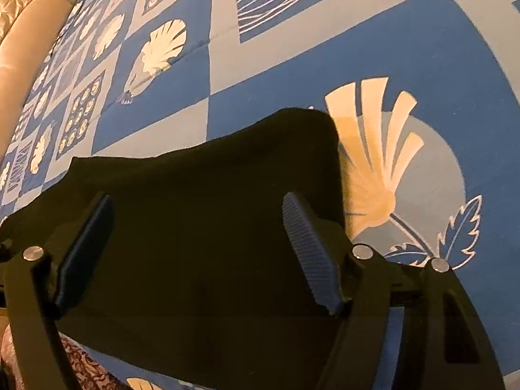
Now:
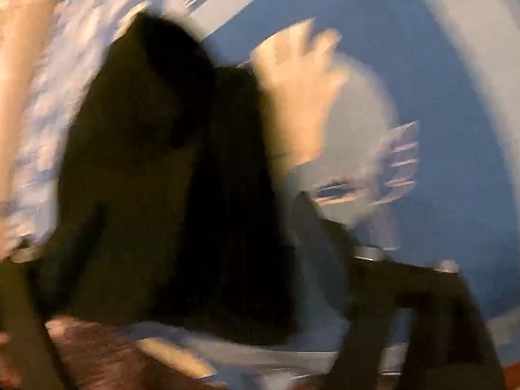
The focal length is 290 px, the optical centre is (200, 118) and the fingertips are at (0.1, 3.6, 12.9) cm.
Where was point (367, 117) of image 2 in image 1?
[439, 184]
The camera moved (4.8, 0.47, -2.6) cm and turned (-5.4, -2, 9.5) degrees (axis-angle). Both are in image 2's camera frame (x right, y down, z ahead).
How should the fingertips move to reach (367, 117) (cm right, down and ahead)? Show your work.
In image 1: (439, 184)
Lens distortion: too large to triangulate
Depth ≈ 13.9 cm
Right of the camera ≈ 9.1 cm
Down from the camera ≈ -0.1 cm
From the fingertips = (right, down, depth) - fingertips = (9.1, -0.1, 13.9) - (0.1, 3.6, 12.9) = (9.0, -3.7, 1.0) cm
Between the fingers? no
